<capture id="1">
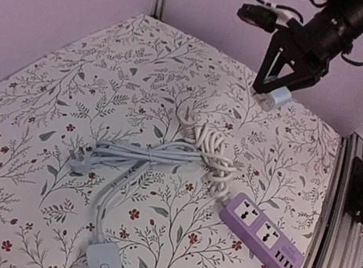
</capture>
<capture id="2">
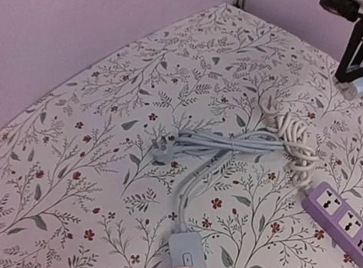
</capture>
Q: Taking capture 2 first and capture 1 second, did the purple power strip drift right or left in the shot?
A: left
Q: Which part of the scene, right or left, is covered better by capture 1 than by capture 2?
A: right
